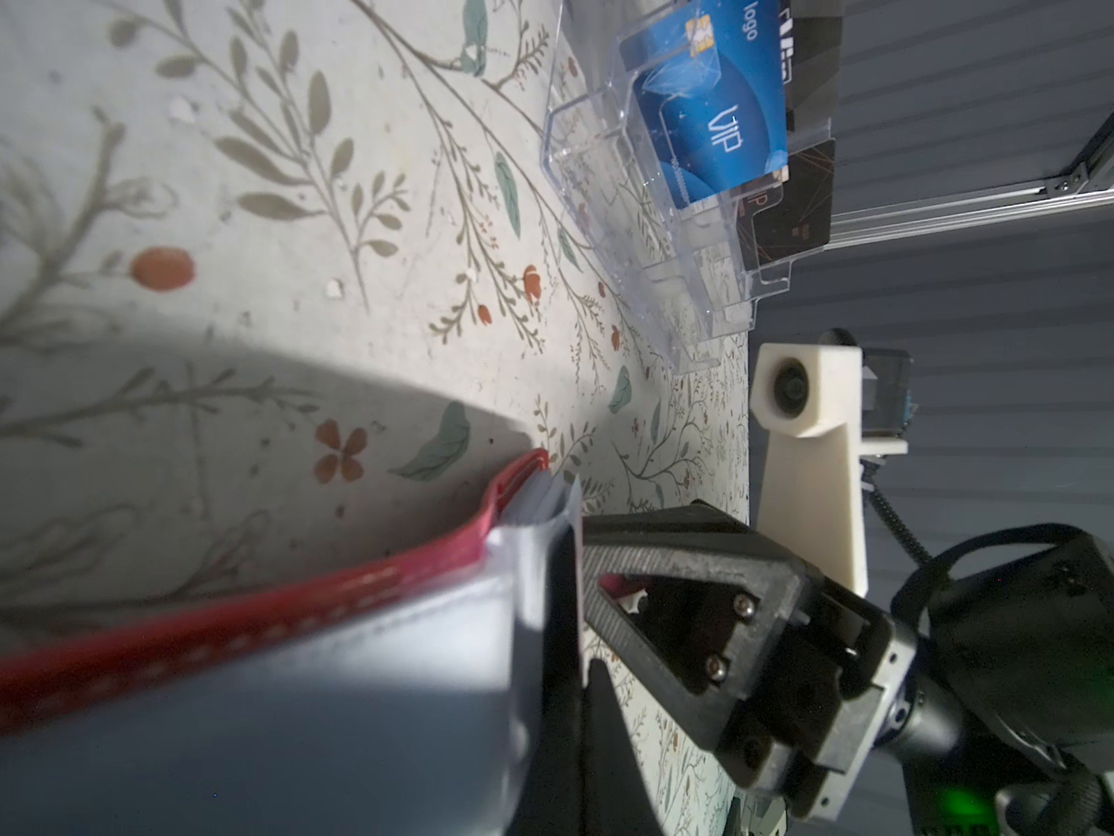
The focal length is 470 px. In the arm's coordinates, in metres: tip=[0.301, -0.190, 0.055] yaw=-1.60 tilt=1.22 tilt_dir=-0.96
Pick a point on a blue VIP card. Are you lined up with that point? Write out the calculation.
Blue VIP card: at (712, 94)
Going straight down, the gripper lands at: (424, 654)
Gap right in the picture ≈ 0.085 m
Gap up in the picture ≈ 0.181 m
Picture right, in the arm's axes = (cos(yaw), sin(yaw)) = (cos(-1.60), sin(-1.60)) = (-0.029, -1.000)
Picture up, in the arm's axes = (-sin(yaw), cos(yaw)) = (1.000, -0.029)
Move = gap right × picture right + gap up × picture up = 0.085 × (-0.029, -1.000) + 0.181 × (1.000, -0.029) = (0.179, -0.090) m
Target = tip + move = (0.301, -0.190) + (0.179, -0.090) = (0.480, -0.280) m
Length of the move = √(0.179² + (-0.090)²) = 0.200 m
Lined up (within 0.02 m)? 0.200 ≥ 0.02, so no
